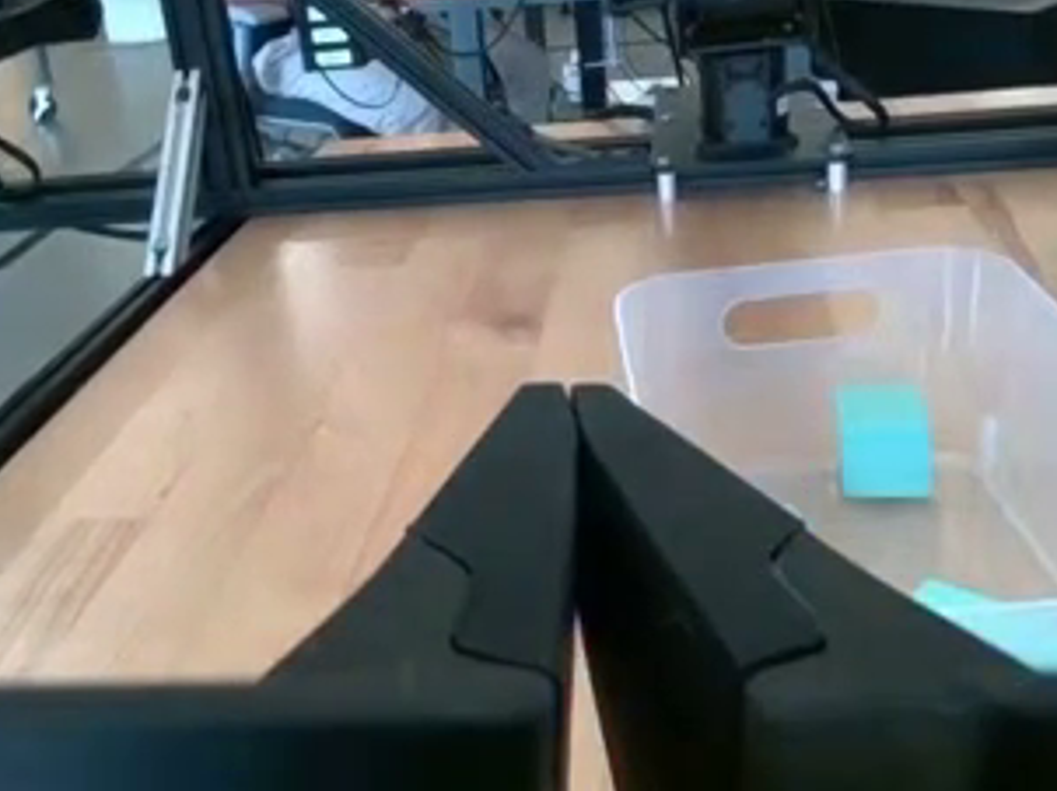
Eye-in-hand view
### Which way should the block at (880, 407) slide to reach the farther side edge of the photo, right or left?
Left.

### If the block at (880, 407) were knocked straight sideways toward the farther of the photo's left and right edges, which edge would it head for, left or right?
Left.

